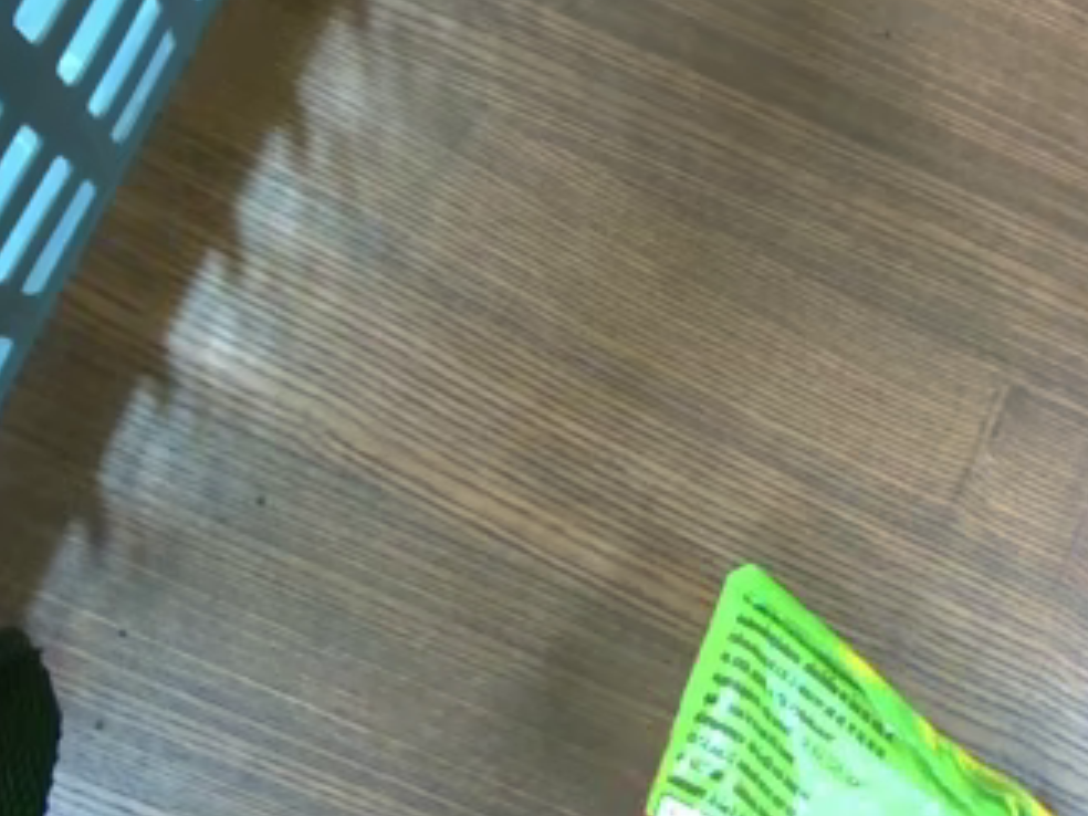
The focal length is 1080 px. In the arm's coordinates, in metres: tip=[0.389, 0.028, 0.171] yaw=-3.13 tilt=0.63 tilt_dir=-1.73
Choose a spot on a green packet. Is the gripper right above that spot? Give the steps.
Green packet: at (817, 801)
Spot straight below the gripper: (507, 554)
Gap right in the image ≈ 0.072 m
Gap up in the image ≈ -0.055 m
Image right, in the arm's axes = (cos(yaw), sin(yaw)) = (cos(-3.13), sin(-3.13)) = (-1.000, -0.012)
Image up, in the arm's axes = (-sin(yaw), cos(yaw)) = (0.012, -1.000)
Move = gap right · image right + gap up · image up = 0.072 · (-1.000, -0.012) + (-0.055) · (0.012, -1.000) = (-0.073, 0.054) m
Goal = tip + move = (0.389, 0.028) + (-0.073, 0.054) = (0.316, 0.082) m
Length of the move = √((-0.073)² + 0.054²) = 0.091 m
Lined up (within 0.02 m)? 0.091 ≥ 0.02, so no
